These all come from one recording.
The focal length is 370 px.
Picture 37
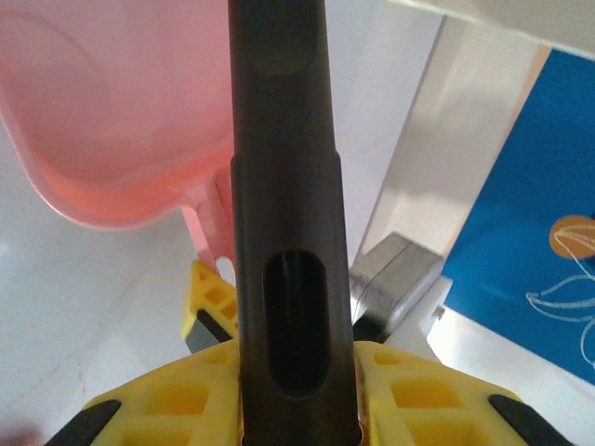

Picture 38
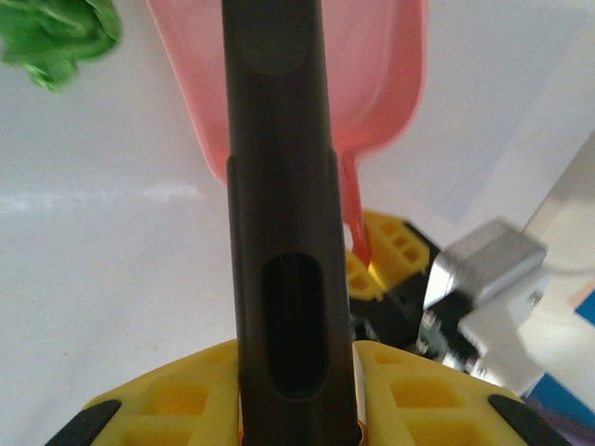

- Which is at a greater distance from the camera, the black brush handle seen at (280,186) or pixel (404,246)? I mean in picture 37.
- pixel (404,246)
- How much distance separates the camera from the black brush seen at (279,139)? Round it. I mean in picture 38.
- around 7 centimetres
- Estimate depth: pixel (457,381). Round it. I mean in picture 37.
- around 7 centimetres
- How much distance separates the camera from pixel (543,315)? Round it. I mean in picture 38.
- around 65 centimetres
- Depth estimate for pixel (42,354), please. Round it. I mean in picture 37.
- around 19 centimetres
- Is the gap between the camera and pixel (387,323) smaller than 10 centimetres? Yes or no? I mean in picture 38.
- no
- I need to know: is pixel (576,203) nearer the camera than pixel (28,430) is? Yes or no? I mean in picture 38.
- no
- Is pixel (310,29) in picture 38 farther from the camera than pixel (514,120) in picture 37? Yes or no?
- no
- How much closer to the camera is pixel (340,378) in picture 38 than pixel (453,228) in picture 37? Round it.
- 50 centimetres
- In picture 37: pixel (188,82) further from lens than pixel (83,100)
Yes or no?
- yes
